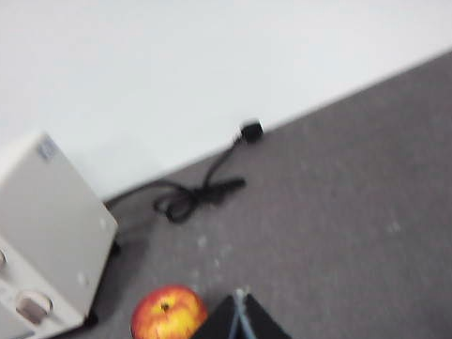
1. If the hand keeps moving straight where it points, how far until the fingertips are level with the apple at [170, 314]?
The remaining forward travel before the fingers are even with the apple at [170, 314] is 216mm.
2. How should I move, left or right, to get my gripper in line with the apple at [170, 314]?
Aligning the TCP with the apple at [170, 314] requires a shift to the left.
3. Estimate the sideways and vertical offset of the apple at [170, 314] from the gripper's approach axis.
In the end effector's frame, pointing the fingers straight at the apple at [170, 314] calls for a shift of 64mm left and 146mm down.
